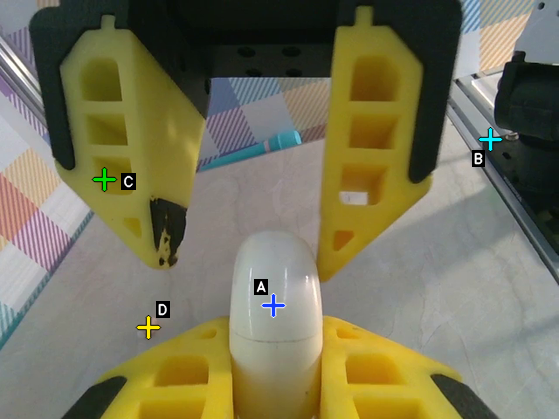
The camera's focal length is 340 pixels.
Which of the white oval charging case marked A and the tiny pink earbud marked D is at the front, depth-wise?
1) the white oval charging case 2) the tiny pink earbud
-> 1) the white oval charging case
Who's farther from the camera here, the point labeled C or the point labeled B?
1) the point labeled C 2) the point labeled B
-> 2) the point labeled B
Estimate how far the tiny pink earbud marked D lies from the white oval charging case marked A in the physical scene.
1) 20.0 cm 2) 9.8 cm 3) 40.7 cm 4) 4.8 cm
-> 3) 40.7 cm
